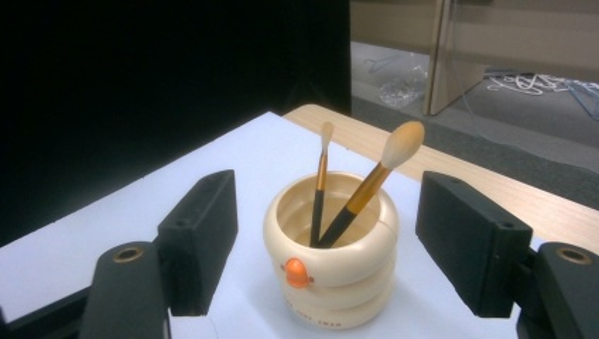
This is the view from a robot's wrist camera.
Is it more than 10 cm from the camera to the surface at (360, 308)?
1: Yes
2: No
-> 1: Yes
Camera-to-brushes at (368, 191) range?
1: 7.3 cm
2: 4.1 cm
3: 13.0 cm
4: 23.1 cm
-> 4: 23.1 cm
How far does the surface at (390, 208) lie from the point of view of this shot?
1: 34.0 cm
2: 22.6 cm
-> 2: 22.6 cm
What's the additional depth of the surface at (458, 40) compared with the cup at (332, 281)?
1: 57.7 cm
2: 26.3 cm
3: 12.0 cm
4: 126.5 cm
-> 4: 126.5 cm
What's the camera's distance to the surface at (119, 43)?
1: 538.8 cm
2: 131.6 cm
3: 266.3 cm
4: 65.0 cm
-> 4: 65.0 cm
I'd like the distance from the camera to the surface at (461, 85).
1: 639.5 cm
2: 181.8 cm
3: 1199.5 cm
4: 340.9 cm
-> 2: 181.8 cm
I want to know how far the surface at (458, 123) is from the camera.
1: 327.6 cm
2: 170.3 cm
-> 2: 170.3 cm
